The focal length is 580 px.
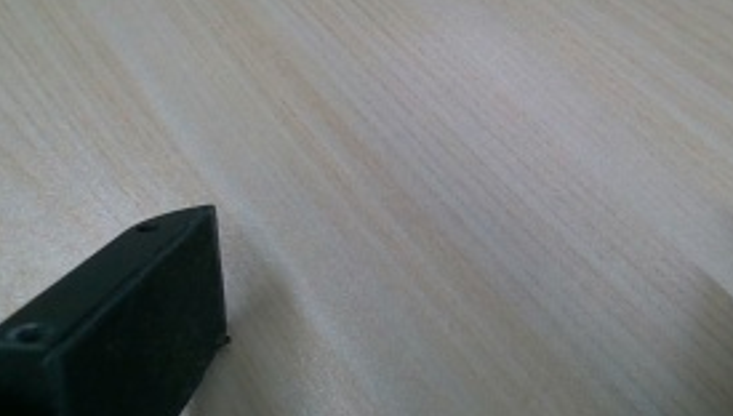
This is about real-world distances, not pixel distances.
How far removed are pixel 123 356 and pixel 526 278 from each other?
63 millimetres

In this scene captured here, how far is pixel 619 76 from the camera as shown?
0.379 feet

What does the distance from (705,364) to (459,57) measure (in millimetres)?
75

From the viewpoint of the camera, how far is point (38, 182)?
0.117 m

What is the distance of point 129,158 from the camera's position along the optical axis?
11.7 centimetres

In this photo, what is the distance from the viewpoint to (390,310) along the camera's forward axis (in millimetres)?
99

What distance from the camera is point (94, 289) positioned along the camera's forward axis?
0.215 feet

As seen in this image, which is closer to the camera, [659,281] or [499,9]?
[659,281]

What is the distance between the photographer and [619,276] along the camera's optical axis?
3.82 inches

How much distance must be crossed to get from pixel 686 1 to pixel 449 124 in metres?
0.064

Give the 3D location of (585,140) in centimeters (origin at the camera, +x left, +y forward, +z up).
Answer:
(-4.3, 10.9, 1.3)

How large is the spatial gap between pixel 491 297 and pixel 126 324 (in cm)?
5.7

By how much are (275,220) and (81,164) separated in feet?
0.135

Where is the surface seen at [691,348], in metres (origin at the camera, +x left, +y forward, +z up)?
(-0.054, 0.091, -0.023)

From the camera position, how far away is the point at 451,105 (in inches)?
4.57

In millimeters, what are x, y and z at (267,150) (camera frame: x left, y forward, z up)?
(19, 115, 11)

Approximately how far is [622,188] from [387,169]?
4.5 centimetres

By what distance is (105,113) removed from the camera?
0.123 metres

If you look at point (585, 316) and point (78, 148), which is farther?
point (78, 148)

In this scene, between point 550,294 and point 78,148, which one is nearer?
point 550,294

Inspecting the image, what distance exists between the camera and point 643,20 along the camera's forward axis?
4.78 inches
